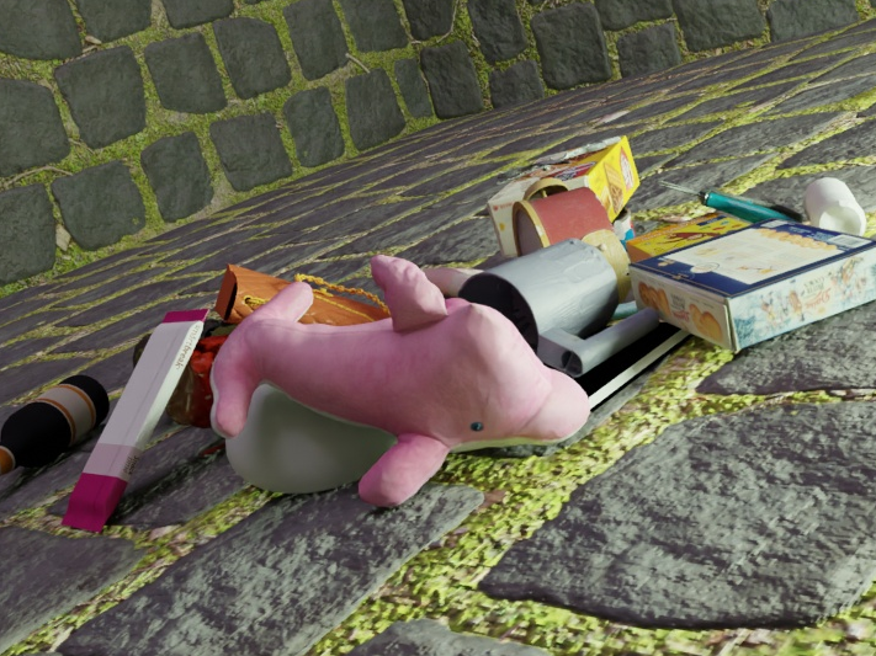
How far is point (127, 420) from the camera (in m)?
0.91
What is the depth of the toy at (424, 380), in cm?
76.1
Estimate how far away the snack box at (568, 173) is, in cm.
119.8
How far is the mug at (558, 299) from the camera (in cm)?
86.5
